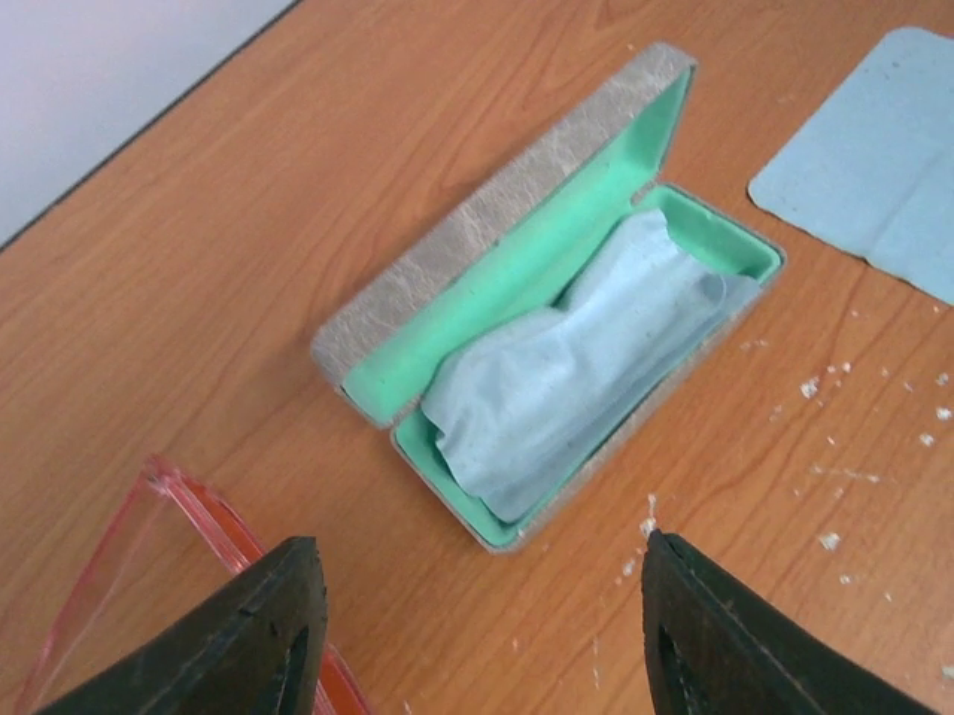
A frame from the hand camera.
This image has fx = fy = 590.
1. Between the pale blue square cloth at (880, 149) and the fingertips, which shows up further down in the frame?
The fingertips are further down in the frame.
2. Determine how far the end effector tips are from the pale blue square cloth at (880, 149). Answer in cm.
27.7cm, roughly.
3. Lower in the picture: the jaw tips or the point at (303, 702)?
In the picture, the point at (303, 702) appears lower than the jaw tips.
